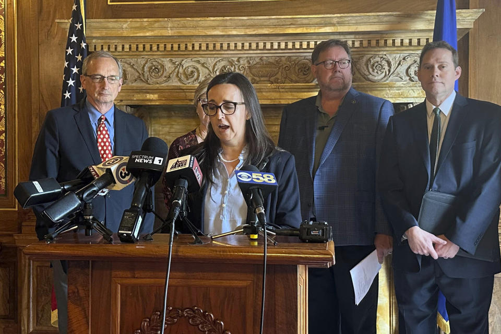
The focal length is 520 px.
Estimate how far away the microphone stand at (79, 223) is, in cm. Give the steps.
Opposite edges: (44, 237), (113, 238)
Actual size parallel to the image plane ≈ 19.1 cm
Size in the image = √((113 − 44)² + (238 − 237)²) = 69 px
Depth = focal length × actual size ÷ size in the image = 520 × 19.1 ÷ 69 = 143.9 cm
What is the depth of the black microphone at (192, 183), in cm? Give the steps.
Opposite edges: (171, 159), (171, 211)
Actual size parallel to the image plane ≈ 13.6 cm
Size in the image = 211 − 159 = 52 px
Depth = focal length × actual size ÷ size in the image = 520 × 13.6 ÷ 52 = 136.0 cm
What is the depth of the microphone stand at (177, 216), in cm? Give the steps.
Opposite edges: (144, 236), (204, 236)
Actual size parallel to the image plane ≈ 16.4 cm
Size in the image = 204 − 144 = 60 px
Depth = focal length × actual size ÷ size in the image = 520 × 16.4 ÷ 60 = 142.1 cm
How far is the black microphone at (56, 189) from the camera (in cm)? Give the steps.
Opposite edges: (14, 197), (93, 179)
Actual size parallel to the image plane ≈ 21.1 cm
Size in the image = √((93 − 14)² + (197 − 179)²) = 81 px
Depth = focal length × actual size ÷ size in the image = 520 × 21.1 ÷ 81 = 135.5 cm
